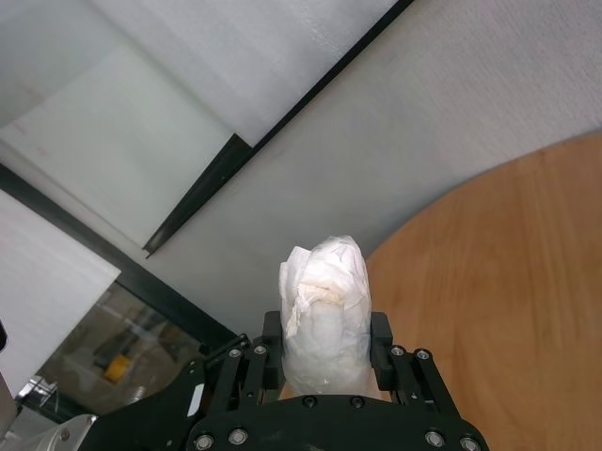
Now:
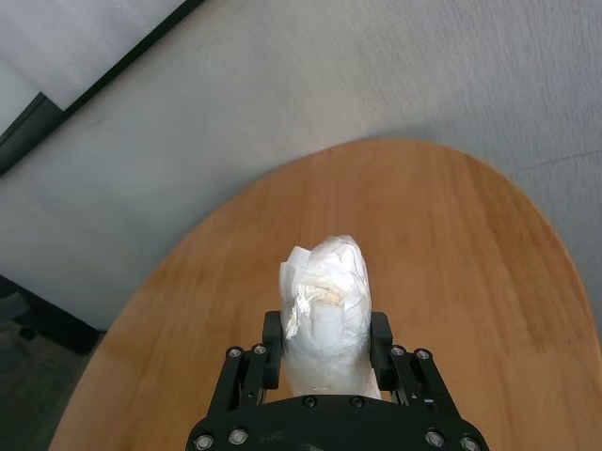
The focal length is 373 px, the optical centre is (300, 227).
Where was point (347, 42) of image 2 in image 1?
[580, 15]
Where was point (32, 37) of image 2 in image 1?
[234, 86]
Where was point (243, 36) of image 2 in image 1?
[439, 40]
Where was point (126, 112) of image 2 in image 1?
[307, 141]
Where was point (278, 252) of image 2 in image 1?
[501, 270]
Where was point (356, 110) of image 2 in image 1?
[584, 97]
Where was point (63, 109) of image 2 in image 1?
[252, 146]
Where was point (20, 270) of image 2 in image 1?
[200, 294]
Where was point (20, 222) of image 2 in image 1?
[205, 252]
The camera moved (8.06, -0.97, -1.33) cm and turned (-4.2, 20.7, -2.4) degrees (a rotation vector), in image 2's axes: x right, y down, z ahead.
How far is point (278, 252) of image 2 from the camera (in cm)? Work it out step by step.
Match in image 1: (501, 270)
Lens distortion: small
With the camera's turn undone = (501, 270) rotated by (4.2, -20.7, 2.4) degrees = (348, 244)
Shift in x = 348 - 278 = 70 px
Pixels from centre = 348 - 300 = 48 px
Depth = (focal length * move right - pixels from centre * move ahead) / shift = (373 * 8.06 - 48 * (-1.33)) / 70 = (3006.38 - (-63.84)) / 70 = 3070.22 / 70 = 43.9 cm
